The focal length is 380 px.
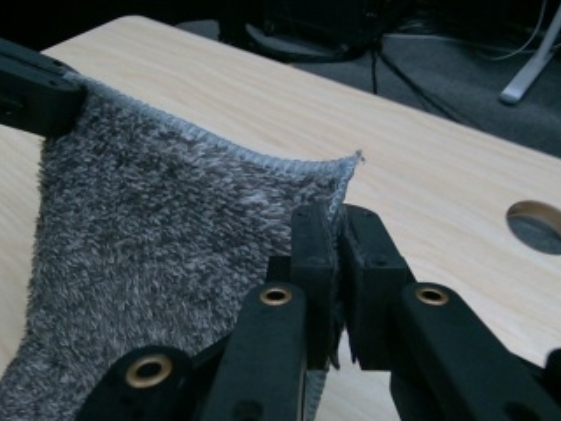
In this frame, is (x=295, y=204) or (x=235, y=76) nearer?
(x=295, y=204)

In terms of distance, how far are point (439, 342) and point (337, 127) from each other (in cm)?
30.9

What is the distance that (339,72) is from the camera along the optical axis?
5.097 feet

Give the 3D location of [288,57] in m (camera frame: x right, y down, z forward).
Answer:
(0.035, -0.641, 1.590)

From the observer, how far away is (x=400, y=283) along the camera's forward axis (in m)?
0.073

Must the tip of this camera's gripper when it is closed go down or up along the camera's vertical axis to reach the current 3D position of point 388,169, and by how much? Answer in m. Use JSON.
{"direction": "up", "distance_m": 0.040}

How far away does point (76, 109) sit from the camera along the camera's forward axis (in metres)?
0.147

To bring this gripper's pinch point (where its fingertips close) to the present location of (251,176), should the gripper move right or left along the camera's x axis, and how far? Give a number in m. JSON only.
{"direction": "left", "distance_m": 0.022}

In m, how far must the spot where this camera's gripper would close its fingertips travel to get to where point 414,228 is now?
0.175

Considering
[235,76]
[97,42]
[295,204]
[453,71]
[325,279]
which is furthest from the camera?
[453,71]

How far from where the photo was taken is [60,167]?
153mm

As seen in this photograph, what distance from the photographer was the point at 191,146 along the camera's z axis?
0.119 metres

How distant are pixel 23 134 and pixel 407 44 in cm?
170.7

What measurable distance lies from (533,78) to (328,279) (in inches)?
69.00

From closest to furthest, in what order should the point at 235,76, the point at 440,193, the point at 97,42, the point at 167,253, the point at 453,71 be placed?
the point at 167,253 → the point at 440,193 → the point at 235,76 → the point at 97,42 → the point at 453,71

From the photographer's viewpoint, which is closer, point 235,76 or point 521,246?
point 521,246

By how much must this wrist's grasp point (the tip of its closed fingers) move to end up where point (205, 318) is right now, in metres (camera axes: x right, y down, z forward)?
(-0.037, 0.026, 0.003)

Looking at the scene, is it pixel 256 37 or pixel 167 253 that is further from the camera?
pixel 256 37

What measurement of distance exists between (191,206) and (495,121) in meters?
1.466

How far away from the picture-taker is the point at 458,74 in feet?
4.992

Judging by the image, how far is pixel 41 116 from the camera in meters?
0.143

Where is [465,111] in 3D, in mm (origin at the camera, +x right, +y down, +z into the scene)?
(678, -363, 1357)

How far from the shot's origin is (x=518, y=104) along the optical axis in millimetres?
1371

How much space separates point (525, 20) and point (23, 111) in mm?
2164

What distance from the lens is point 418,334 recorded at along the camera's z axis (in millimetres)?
60

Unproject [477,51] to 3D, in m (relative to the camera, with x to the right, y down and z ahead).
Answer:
(0.875, -0.704, 1.637)

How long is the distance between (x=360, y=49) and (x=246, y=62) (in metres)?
1.344
